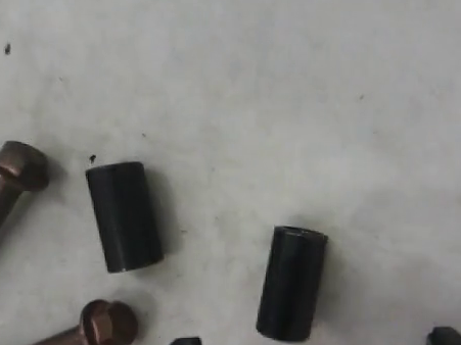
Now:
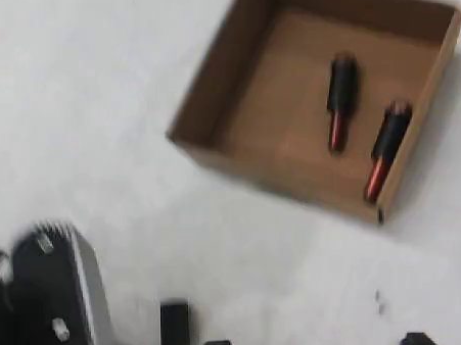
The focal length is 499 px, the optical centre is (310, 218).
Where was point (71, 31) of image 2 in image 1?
out of view
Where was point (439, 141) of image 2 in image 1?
out of view
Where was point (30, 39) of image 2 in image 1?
out of view
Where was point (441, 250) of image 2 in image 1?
out of view
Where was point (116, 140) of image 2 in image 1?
out of view
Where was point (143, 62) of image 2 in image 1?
out of view
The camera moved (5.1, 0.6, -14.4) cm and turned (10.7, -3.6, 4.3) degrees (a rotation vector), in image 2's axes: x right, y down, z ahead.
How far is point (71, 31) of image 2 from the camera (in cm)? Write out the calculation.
In image 1: out of view, so can't triangulate
Depth by eye ≈ 33.9 cm
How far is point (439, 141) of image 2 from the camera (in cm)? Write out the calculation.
In image 1: out of view, so can't triangulate
Depth by eye ≈ 29.6 cm
